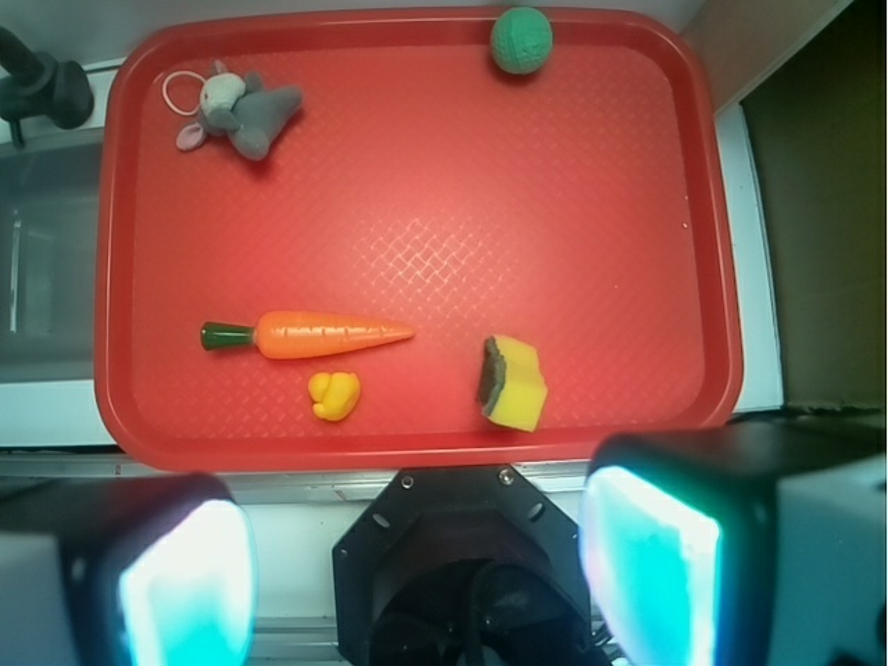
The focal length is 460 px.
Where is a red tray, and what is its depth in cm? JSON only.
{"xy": [416, 182], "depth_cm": 30.3}
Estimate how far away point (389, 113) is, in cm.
30.7
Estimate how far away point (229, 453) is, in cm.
27.8
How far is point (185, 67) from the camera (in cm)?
30.7
